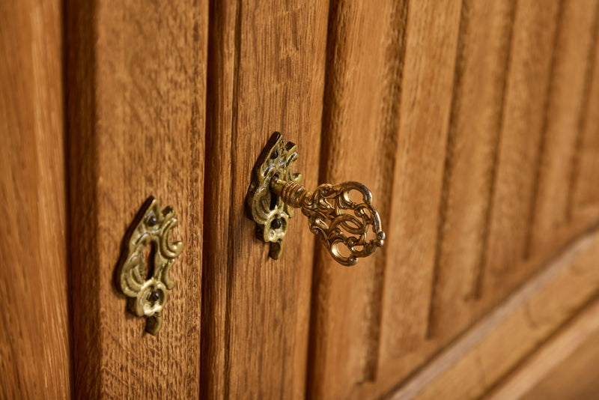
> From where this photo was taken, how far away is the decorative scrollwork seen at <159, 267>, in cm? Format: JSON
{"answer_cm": 49.2}
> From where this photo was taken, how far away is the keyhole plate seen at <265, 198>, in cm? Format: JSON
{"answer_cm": 52.8}
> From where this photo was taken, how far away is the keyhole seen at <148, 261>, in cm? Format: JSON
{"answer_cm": 48.9}
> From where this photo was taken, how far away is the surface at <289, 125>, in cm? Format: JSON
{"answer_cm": 53.3}
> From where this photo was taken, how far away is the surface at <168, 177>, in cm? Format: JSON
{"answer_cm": 48.5}
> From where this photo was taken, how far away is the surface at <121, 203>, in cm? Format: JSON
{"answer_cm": 46.9}
